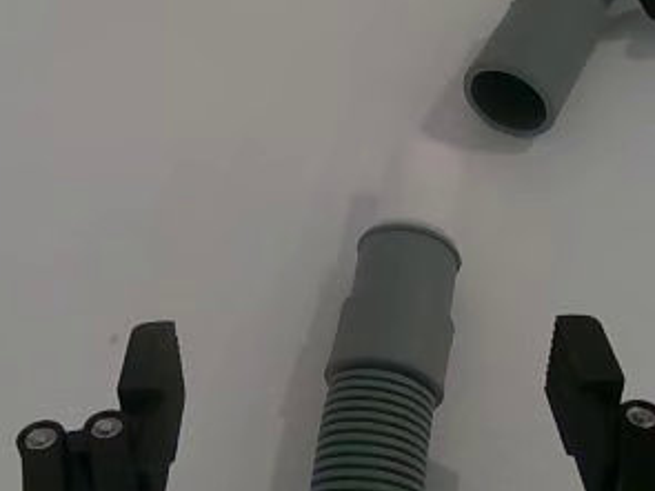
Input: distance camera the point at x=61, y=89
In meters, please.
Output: 0.237m or so.
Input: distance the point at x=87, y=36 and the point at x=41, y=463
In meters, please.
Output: Just about 0.149m.
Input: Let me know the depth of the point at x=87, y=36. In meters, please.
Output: It's 0.250m away.
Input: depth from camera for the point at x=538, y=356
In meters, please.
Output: 0.195m or so.
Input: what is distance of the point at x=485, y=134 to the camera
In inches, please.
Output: It's 9.2in away.
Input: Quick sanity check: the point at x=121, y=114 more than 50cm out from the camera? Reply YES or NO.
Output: NO
